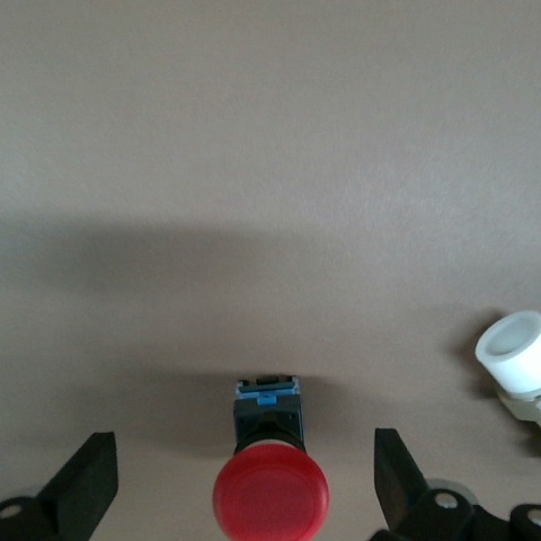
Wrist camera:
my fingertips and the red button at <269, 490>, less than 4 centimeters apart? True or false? true
